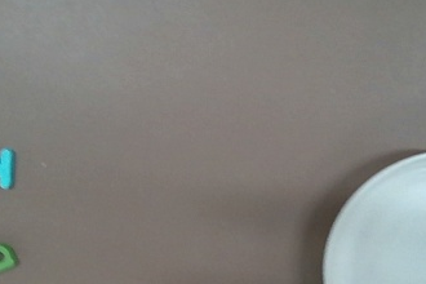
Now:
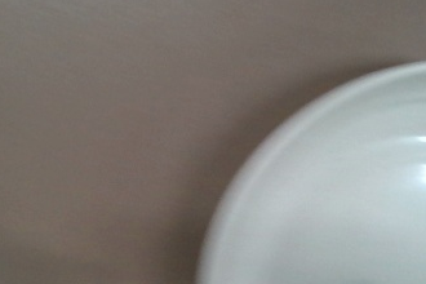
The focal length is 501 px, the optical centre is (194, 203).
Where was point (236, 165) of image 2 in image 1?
[327, 218]
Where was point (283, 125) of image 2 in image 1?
[346, 194]
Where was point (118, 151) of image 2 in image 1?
[268, 224]
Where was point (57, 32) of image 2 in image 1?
[229, 176]
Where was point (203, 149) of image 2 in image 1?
[309, 213]
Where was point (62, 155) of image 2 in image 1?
[241, 231]
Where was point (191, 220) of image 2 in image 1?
[310, 248]
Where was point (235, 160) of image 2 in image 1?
[326, 215]
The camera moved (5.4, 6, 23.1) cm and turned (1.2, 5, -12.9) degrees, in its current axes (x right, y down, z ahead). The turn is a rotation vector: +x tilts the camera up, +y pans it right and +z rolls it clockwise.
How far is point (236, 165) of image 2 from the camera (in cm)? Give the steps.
In image 1: (327, 218)
Lens distortion: small
Without the rotation = (327, 218) rotated by (-1.2, -5, 12.9) degrees = (274, 252)
Shift in y = 252 - 165 = 87 px
Pixels from centre = 252 - 203 = 49 px
Depth = (focal length · move down - pixels from centre · move ahead) / shift = (501 · 6 - 49 · 23.1) / 87 = (3006 - 1131.9) / 87 = 1874.1 / 87 = 21.5 cm
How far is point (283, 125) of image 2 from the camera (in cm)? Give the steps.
In image 1: (346, 194)
Lens distortion: small
Without the rotation = (346, 194) rotated by (-1.2, -5, 12.9) degrees = (297, 233)
Shift in y = 233 - 125 = 108 px
Pixels from centre = 233 - 203 = 30 px
Depth = (focal length · move down - pixels from centre · move ahead) / shift = (501 · 6 - 30 · 23.1) / 108 = (3006 - 693) / 108 = 2313 / 108 = 21.4 cm
